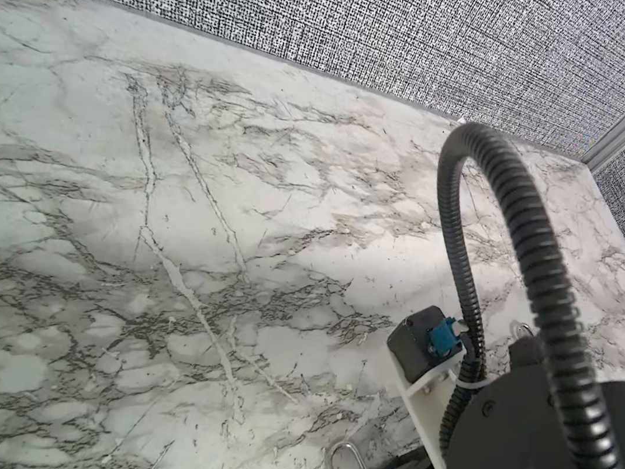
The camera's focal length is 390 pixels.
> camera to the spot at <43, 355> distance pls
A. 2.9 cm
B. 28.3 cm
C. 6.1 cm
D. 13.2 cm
B
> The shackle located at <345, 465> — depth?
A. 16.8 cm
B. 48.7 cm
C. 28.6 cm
C
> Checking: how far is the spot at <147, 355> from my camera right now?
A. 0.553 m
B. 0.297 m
B
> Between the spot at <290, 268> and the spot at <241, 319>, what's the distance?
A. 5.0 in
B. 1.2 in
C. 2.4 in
C
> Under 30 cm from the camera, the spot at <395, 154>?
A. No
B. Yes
A
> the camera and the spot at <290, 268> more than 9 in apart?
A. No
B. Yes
B
